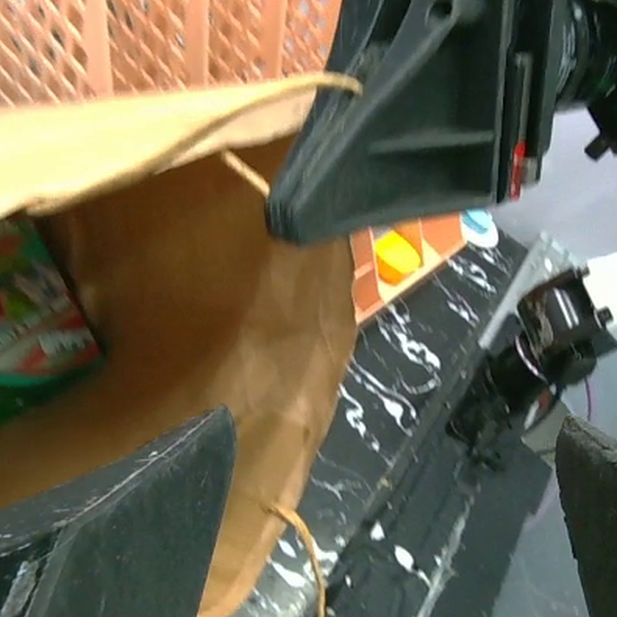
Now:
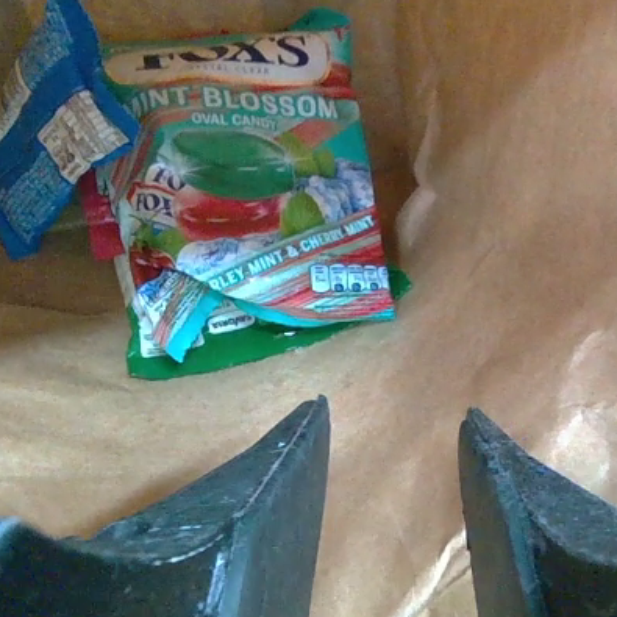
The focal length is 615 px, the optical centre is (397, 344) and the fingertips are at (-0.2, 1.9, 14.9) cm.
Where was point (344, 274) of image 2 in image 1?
[63, 337]
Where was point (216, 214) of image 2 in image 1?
out of view
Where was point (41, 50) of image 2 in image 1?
out of view
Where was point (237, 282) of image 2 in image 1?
out of view
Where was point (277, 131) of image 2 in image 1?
out of view
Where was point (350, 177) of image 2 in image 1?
[44, 272]
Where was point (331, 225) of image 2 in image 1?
[42, 307]
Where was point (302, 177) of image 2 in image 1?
[8, 276]
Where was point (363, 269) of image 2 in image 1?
[75, 332]
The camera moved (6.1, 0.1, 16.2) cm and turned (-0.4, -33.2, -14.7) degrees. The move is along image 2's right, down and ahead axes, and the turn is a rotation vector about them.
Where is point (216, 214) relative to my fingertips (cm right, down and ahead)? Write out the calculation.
Match in image 1: out of view, so can't triangulate
Estimated depth ≈ 25.2 cm
Right of the camera = (x − centre x) × depth ÷ focal length = (216 − 397) × 25.2 ÷ 615 = -7.4 cm
Down from the camera = (y − centre y) × depth ÷ focal length = (214 − 344) × 25.2 ÷ 615 = -5.3 cm
Offset = (right, down, depth) − fingertips = (-7.4, -5.3, 25.2) − (-0.2, 1.9, 14.9) = (-7.2, -7.2, 10.3) cm
Between the fingers? no
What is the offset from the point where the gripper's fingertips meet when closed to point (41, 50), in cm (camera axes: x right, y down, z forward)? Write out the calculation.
Match in image 1: out of view, so can't triangulate
Estimated depth ≈ 24.1 cm
Right of the camera ≈ -14.2 cm
Down from the camera ≈ -11.7 cm
Offset = (right, down, depth) − fingertips = (-14.2, -11.7, 24.1) − (-0.2, 1.9, 14.9) = (-14.0, -13.6, 9.2) cm
Between the fingers? no
